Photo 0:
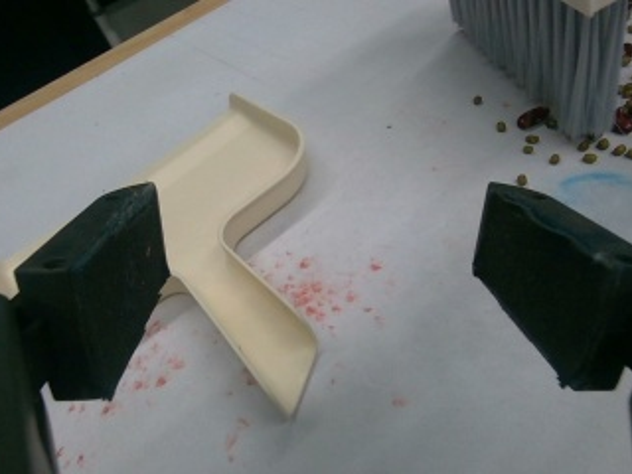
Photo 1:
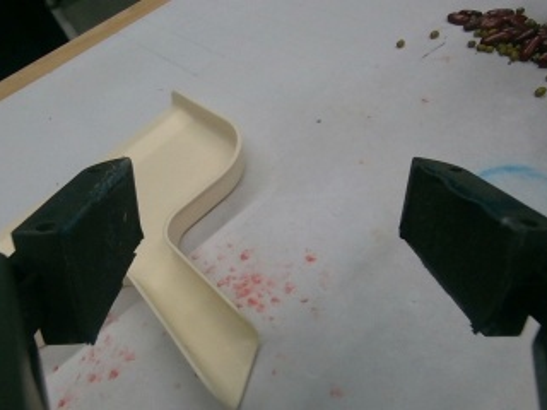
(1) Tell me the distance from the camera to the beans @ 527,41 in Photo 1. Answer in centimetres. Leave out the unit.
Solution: 23.3
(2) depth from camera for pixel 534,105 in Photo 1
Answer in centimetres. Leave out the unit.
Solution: 21.0
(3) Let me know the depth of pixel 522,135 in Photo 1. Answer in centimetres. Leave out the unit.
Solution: 19.9
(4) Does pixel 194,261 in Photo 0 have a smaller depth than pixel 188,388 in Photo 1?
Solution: no
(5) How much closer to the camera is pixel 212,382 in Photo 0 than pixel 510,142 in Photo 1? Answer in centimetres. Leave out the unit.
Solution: 2.8
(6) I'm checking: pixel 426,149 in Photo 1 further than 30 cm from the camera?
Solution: no
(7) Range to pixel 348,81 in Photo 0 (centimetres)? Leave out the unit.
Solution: 28.4
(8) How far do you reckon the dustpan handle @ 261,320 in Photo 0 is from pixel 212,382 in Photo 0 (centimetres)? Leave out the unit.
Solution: 3.1
